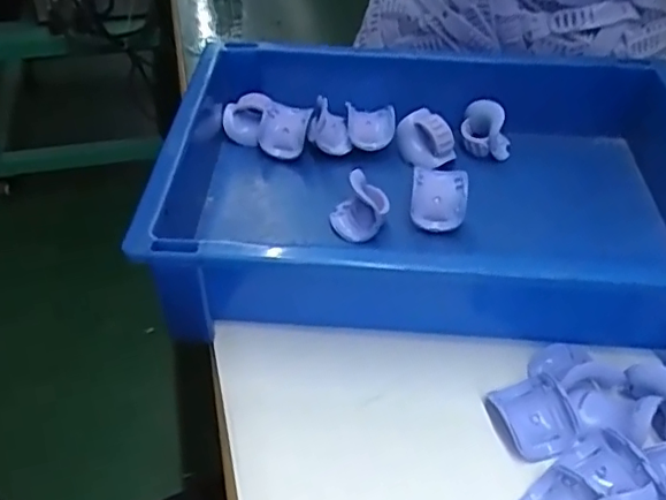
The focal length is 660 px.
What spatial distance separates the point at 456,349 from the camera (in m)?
0.344

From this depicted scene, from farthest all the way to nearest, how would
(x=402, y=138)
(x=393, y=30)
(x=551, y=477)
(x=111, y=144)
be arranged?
(x=111, y=144) > (x=393, y=30) > (x=402, y=138) > (x=551, y=477)

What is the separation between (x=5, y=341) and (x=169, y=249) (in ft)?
4.017

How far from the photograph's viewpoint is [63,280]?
1.394 meters

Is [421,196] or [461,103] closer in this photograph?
[421,196]

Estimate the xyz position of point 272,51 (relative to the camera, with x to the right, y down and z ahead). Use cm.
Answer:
(-4.1, -13.2, 44.0)

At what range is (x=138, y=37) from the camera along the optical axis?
1.369 metres

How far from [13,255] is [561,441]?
134.4 centimetres

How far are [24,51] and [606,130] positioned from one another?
1.284m

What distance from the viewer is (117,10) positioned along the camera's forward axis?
1279mm

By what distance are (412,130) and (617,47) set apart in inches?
5.95

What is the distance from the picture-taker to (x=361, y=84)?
0.448 meters

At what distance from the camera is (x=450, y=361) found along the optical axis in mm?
338

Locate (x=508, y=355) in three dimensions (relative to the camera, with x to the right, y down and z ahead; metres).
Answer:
(0.090, 0.054, 0.345)

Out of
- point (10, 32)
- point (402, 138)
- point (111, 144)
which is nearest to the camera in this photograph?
point (402, 138)

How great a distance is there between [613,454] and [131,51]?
1385 mm

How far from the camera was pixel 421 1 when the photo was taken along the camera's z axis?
47.5 centimetres

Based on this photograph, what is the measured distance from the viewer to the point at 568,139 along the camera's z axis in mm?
466

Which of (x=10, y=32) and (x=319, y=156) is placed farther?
(x=10, y=32)

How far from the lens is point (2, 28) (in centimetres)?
133.9

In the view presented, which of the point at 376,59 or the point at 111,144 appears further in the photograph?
the point at 111,144

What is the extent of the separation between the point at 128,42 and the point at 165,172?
1.161m

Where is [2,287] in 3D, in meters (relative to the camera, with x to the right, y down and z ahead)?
(-0.701, 0.079, 1.372)
